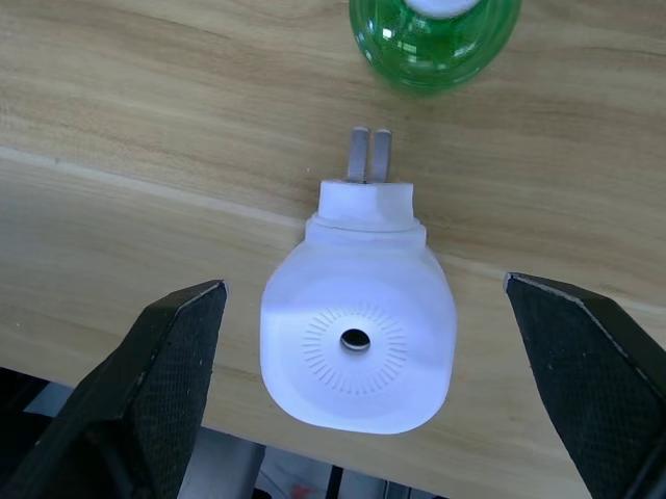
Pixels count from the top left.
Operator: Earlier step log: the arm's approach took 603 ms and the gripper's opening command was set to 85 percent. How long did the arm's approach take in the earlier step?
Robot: 603 ms
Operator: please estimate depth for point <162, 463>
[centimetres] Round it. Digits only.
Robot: 7
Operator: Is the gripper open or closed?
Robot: The gripper is open, with its two fingers apart.
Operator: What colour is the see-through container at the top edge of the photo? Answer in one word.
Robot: Green
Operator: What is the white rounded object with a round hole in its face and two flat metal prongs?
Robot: a plug-in device
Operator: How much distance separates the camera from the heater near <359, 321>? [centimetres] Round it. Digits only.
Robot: 10
